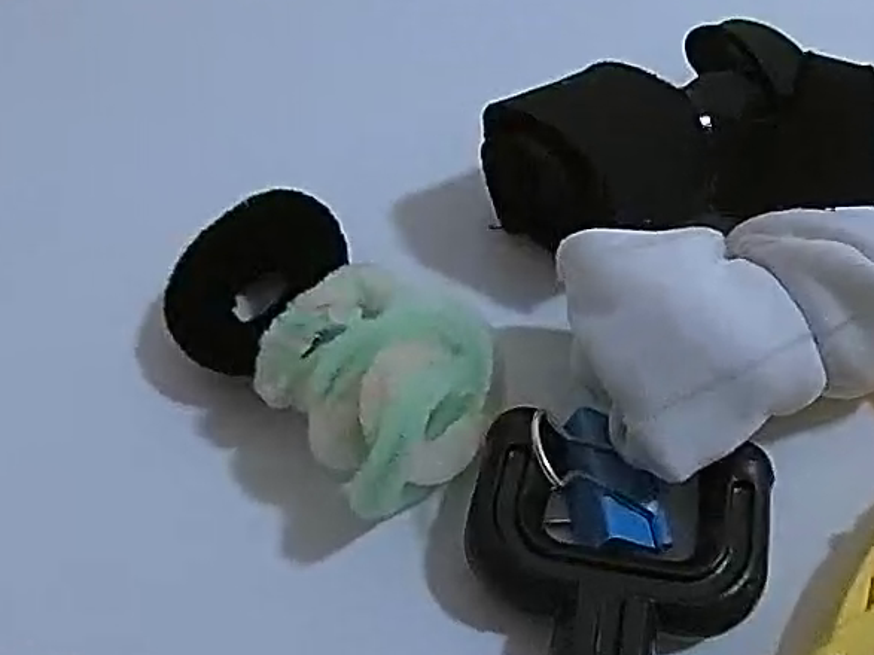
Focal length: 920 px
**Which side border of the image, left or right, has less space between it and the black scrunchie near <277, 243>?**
Left.

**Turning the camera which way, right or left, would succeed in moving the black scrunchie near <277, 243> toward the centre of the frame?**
Left.

